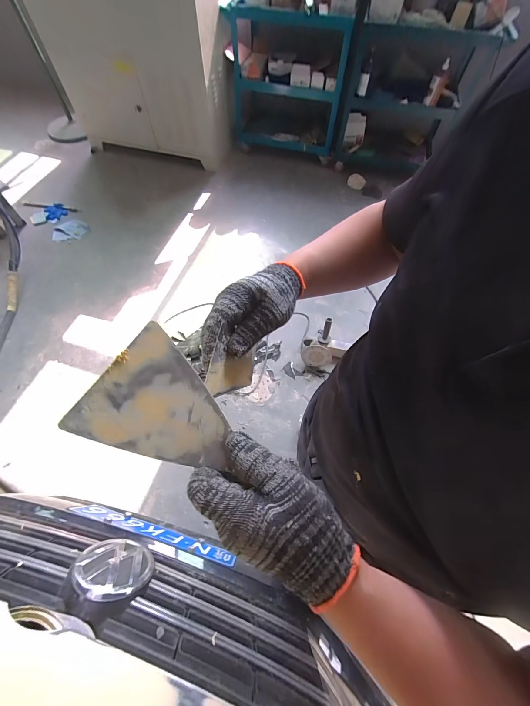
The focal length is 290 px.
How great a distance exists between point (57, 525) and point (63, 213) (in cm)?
212.0

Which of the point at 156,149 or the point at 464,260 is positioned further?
the point at 156,149

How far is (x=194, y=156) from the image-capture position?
2209 mm

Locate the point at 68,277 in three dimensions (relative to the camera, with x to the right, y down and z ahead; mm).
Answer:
(-1184, -457, 1751)

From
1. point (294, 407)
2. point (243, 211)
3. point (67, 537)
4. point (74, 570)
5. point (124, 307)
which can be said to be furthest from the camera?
point (243, 211)

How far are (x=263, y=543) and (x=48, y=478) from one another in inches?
54.74

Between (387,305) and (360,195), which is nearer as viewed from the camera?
(387,305)

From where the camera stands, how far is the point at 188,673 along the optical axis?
0.46 metres

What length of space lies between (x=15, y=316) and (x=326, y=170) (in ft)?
7.13

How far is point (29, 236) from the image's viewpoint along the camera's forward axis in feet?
6.00

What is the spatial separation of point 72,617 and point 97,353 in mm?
1214

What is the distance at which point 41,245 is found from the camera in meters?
1.82

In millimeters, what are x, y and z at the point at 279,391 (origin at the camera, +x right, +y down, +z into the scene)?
(68, 182, 1392)

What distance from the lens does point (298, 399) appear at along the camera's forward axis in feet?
4.52

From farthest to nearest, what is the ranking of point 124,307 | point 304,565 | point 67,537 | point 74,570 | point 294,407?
point 124,307
point 294,407
point 67,537
point 74,570
point 304,565

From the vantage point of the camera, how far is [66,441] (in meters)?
1.27

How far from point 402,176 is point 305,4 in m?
1.07

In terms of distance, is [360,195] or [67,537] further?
[360,195]

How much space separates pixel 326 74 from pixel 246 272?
1.21m

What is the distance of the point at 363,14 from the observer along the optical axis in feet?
4.53

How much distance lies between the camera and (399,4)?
1341 millimetres

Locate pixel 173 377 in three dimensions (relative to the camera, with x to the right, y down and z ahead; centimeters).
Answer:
(-6.9, 1.9, 21.8)

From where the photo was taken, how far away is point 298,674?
49.2cm
